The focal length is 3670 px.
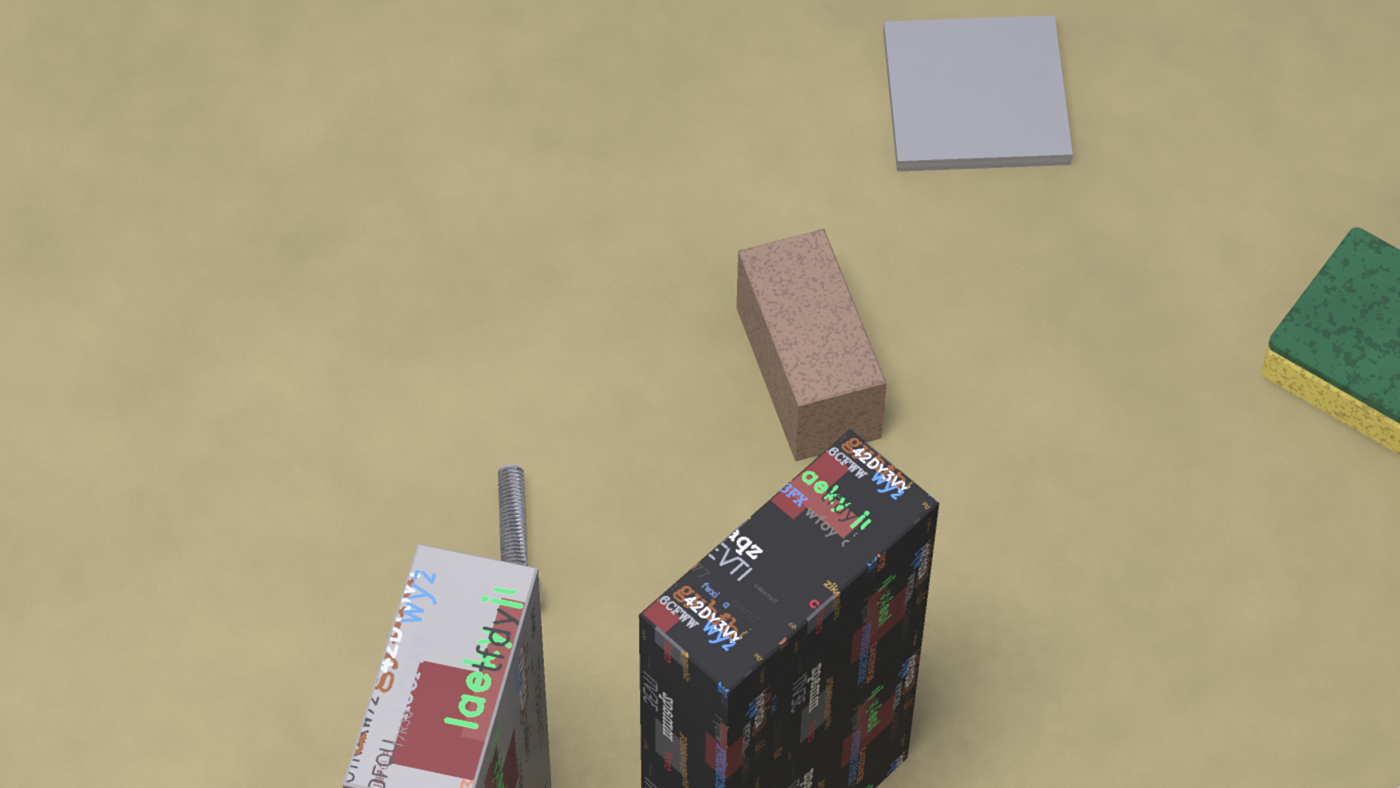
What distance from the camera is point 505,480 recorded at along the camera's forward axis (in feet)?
4.387

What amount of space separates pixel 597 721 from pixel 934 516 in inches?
8.04

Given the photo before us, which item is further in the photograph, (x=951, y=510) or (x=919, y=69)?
(x=919, y=69)

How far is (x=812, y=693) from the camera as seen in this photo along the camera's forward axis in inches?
45.91

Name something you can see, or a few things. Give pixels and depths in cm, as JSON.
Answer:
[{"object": "box", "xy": [810, 343], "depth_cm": 133.7}]

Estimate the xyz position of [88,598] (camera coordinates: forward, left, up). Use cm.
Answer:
(132.4, 22.0, -7.4)

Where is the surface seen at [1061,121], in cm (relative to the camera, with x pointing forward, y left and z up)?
(143.1, -14.1, 10.6)

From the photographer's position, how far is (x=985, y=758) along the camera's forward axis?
4.243 feet

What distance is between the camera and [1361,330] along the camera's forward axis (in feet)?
4.459

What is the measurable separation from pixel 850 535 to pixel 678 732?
0.285 feet

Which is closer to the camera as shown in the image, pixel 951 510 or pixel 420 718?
pixel 420 718

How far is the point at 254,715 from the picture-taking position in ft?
4.265

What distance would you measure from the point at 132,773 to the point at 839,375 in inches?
11.37

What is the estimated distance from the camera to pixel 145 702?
130.2 centimetres

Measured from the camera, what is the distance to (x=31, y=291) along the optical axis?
1.394 m

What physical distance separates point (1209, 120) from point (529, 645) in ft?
1.403

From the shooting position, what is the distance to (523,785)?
47.21 inches

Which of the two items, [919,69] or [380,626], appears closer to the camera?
[380,626]
